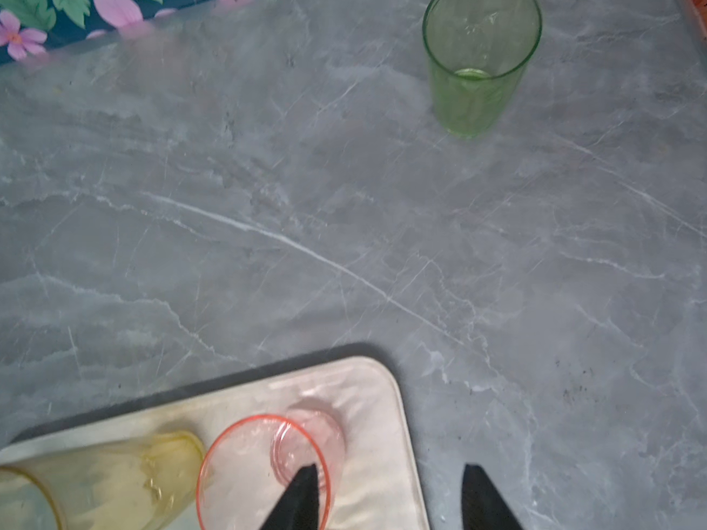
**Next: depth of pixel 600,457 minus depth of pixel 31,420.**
-4.0 inches

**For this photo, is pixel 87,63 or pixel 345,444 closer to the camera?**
Pixel 345,444

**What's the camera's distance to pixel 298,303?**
13.2 inches

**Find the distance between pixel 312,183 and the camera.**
14.1 inches

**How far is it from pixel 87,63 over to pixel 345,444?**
18.6 inches

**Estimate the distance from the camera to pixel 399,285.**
12.6 inches

